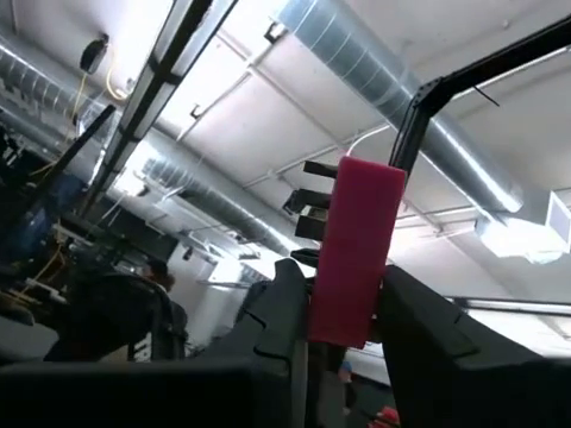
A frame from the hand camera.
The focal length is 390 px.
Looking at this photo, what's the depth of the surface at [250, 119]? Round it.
9ft

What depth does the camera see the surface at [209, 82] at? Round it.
9ft

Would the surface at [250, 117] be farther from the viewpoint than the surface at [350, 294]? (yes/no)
yes

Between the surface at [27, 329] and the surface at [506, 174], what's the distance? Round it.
10ft

